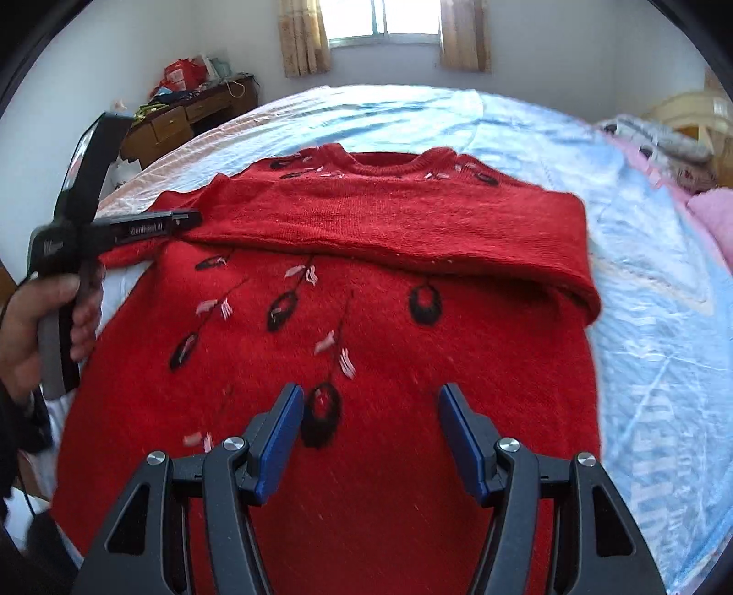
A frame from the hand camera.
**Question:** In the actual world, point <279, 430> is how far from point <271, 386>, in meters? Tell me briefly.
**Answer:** The 3D distance between point <279, 430> and point <271, 386> comes to 0.05 m.

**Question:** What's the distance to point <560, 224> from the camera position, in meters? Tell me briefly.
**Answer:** Point <560, 224> lies at roughly 0.18 m from the camera.

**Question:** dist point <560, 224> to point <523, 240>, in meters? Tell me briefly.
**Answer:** The distance of point <560, 224> from point <523, 240> is about 0.05 m.

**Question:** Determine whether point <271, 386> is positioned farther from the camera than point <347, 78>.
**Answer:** Nope.

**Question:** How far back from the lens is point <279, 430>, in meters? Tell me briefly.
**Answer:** The estimated depth of point <279, 430> from the camera is 0.09 m.

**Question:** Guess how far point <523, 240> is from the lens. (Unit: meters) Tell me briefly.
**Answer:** In this image, the depth of point <523, 240> is roughly 0.17 m.

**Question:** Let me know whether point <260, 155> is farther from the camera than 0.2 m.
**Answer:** Yep.

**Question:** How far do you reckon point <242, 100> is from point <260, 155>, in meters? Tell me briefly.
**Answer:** The estimated distance from point <260, 155> to point <242, 100> is 2.06 m.

